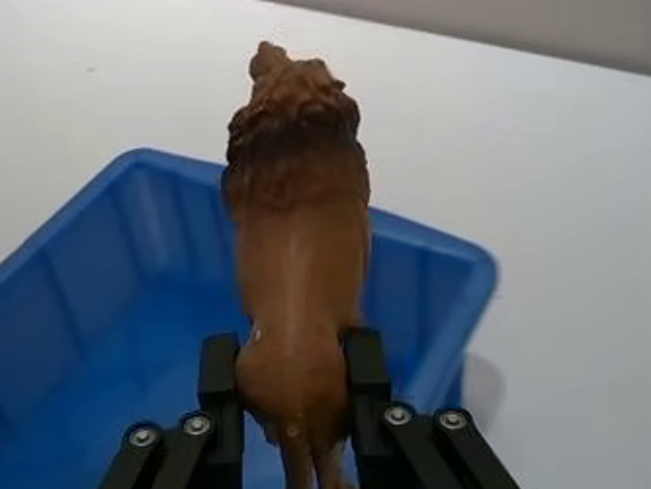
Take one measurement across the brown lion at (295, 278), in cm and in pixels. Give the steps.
Actual size ≈ 2.7 cm
Edges: (239, 278), (364, 278)
Apparent size = 364 - 239 = 125 px
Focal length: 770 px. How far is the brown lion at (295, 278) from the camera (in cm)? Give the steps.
Distance from the camera = focal length · actual size / apparent size = 770 · 2.7 / 125 = 16.6 cm
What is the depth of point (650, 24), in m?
0.476
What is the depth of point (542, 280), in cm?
36.6
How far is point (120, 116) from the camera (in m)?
0.510
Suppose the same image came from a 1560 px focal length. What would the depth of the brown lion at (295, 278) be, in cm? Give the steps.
Distance from the camera = focal length · actual size / apparent size = 1560 · 2.7 / 125 = 33.7 cm
